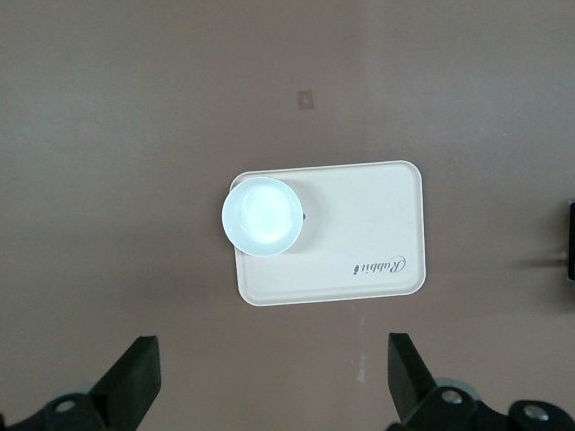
Operator question: is the white bowl @ [262, 213] to the gripper's left in this view?
yes
How far must the end effector move forward until its tips are level with the white bowl @ [262, 213], in centimeters? Digits only.
44.0
